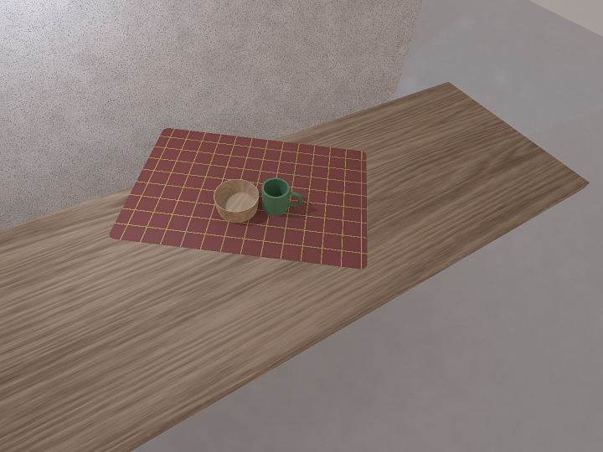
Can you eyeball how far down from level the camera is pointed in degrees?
52 degrees
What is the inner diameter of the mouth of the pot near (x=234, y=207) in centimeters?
11.2 centimetres
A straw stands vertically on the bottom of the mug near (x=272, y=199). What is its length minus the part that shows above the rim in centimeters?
7.0 centimetres
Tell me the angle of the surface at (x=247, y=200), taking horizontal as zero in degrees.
1 degree
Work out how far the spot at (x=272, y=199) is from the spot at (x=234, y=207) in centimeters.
12.1 centimetres
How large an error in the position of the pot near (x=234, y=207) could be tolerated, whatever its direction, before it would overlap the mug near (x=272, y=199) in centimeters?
0.8 centimetres
